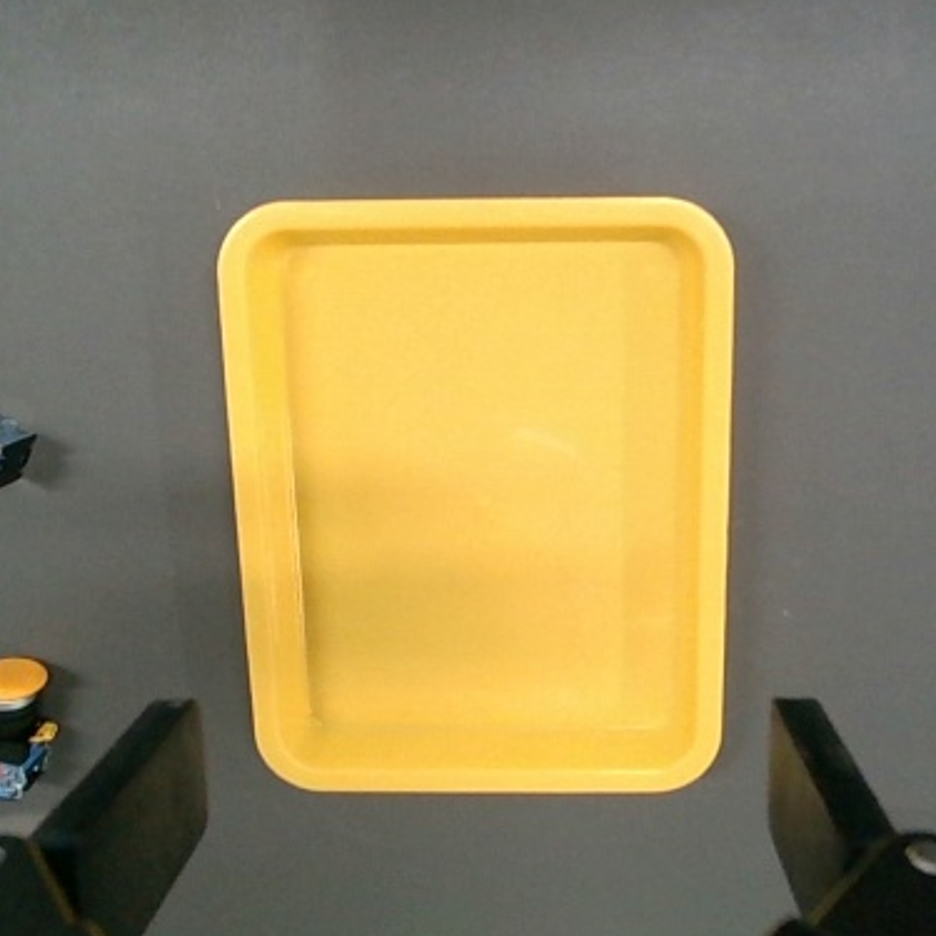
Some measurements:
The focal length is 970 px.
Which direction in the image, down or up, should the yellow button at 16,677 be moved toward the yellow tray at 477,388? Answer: up
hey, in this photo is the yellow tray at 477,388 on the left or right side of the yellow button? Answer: right
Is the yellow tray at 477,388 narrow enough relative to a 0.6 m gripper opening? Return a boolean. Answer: true
